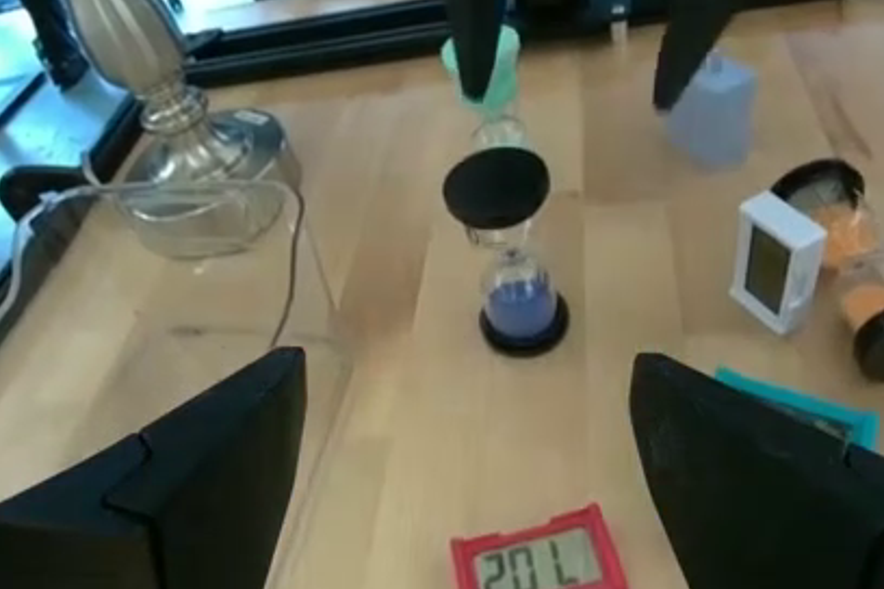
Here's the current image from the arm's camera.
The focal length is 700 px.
sensor-to-red timer distance	273 mm.
side shift to align with the red timer	Right: 42 mm.
Wrist-cam up/down from the gripper's centerline toward the red timer	Down.
